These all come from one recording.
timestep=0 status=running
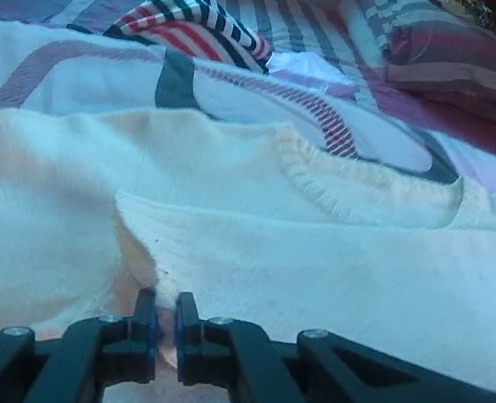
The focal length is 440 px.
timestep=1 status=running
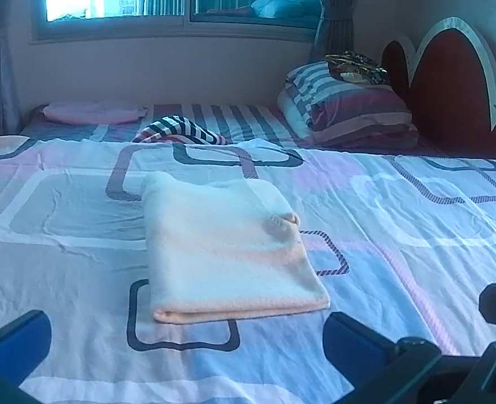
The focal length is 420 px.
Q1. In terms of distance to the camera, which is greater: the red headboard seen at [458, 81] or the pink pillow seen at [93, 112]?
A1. The pink pillow.

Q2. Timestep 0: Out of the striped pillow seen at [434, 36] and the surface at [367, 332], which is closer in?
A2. The surface at [367, 332].

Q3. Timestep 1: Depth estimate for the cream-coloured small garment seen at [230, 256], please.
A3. ~0.472 meters.

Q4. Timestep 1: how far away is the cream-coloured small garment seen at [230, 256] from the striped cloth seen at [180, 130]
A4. ~0.920 meters.

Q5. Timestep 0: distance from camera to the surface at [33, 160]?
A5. ~0.206 meters.

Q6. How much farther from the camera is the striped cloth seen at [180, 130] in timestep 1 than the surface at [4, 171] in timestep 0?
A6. 1.124 meters.

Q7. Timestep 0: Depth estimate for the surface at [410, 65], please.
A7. ~1.211 meters.

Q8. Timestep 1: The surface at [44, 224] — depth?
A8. ~0.529 meters.

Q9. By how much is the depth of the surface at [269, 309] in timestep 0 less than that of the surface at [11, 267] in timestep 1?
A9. 0.249 meters.

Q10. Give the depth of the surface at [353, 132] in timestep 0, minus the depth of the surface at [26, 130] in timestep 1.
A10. -1.481 meters.

